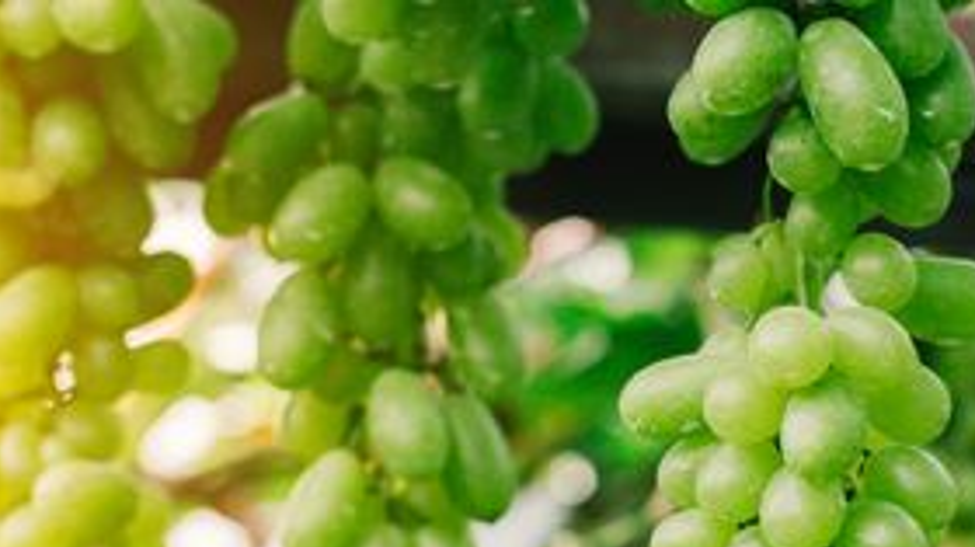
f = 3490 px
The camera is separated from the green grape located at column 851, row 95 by 58.3cm.
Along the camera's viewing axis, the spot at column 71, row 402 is 71.6cm out.
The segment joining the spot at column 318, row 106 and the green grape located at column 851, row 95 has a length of 15.8cm.
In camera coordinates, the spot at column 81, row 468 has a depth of 70.2cm.
